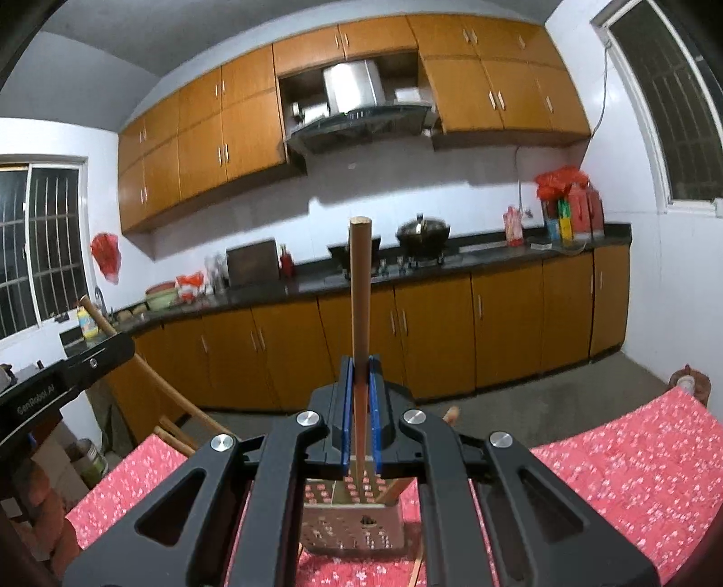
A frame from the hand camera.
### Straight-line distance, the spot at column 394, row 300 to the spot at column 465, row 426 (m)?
0.75

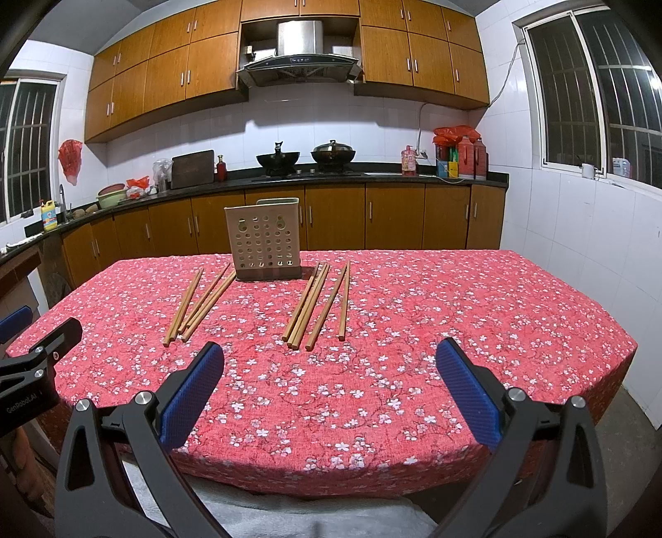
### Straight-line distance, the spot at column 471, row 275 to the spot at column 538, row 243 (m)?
1.46

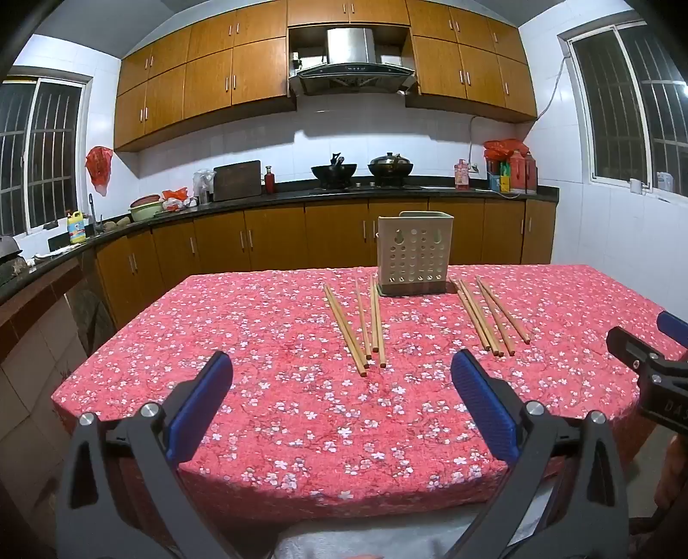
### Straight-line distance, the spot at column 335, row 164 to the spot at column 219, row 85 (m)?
1.11

